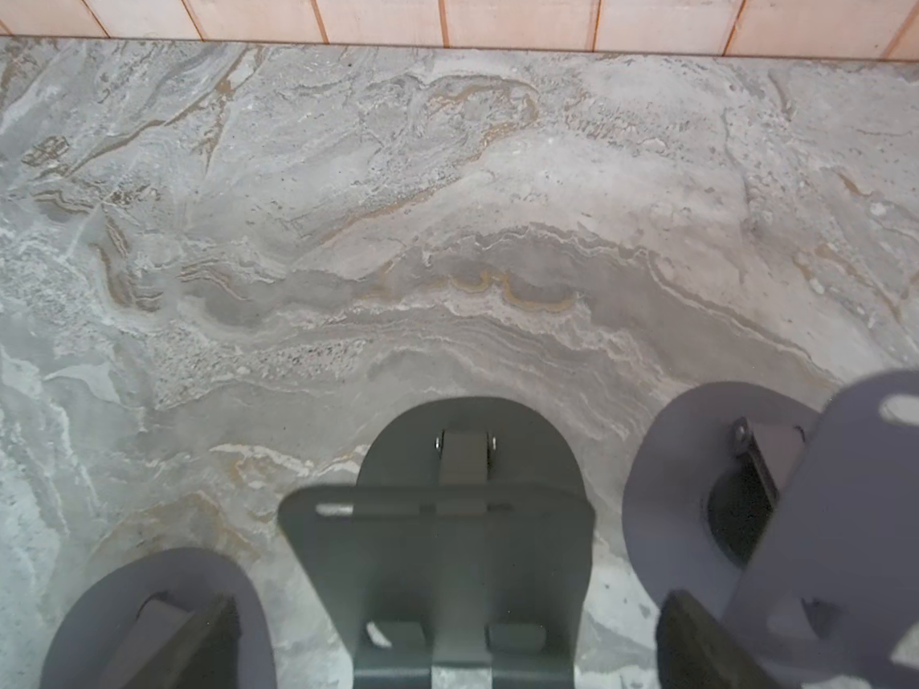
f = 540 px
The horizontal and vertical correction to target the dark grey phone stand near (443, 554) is 0.2 centimetres left and 0.6 centimetres up.
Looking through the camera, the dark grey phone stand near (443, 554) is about 10.1 centimetres away.
